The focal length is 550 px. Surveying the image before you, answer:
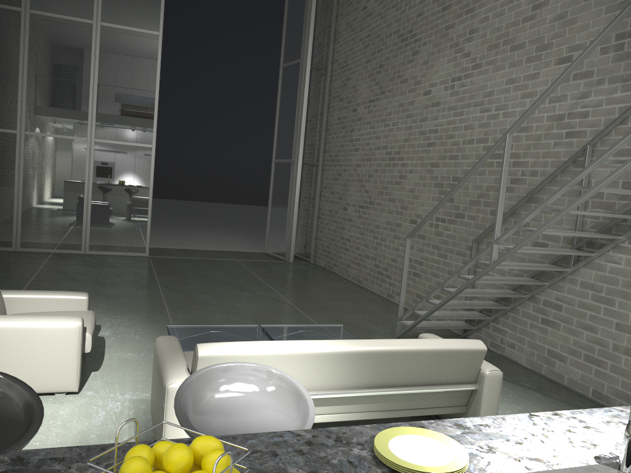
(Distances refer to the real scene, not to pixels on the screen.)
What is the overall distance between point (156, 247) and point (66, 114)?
3221 mm

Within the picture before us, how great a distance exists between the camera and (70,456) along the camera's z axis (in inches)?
45.3

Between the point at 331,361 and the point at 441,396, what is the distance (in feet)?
2.85

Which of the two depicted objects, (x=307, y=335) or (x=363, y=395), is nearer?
(x=363, y=395)

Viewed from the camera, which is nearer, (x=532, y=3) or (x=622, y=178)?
(x=622, y=178)

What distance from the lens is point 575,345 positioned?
481cm

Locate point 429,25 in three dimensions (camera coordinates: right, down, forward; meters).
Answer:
(1.55, -2.86, 7.41)

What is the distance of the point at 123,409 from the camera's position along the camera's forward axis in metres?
3.62

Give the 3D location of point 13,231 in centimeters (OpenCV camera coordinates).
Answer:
(-510, -8, 925)

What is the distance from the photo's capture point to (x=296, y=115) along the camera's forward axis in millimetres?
10787

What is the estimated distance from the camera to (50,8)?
9046mm

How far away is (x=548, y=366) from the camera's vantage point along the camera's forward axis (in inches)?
200

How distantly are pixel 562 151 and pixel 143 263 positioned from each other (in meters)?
6.77

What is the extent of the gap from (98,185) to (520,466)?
9.49 metres

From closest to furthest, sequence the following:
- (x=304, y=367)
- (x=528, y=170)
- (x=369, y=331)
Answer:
(x=304, y=367) → (x=528, y=170) → (x=369, y=331)

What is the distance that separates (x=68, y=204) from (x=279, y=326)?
6098 millimetres

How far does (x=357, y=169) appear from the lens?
370 inches

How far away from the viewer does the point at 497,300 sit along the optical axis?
18.9 ft

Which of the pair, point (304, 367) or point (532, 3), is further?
point (532, 3)

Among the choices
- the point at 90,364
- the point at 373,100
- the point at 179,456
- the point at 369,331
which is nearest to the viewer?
the point at 179,456

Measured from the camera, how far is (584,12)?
4911 mm

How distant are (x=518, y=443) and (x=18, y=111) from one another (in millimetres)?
9748

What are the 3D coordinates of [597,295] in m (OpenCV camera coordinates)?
(2.38, 0.50, 4.62)
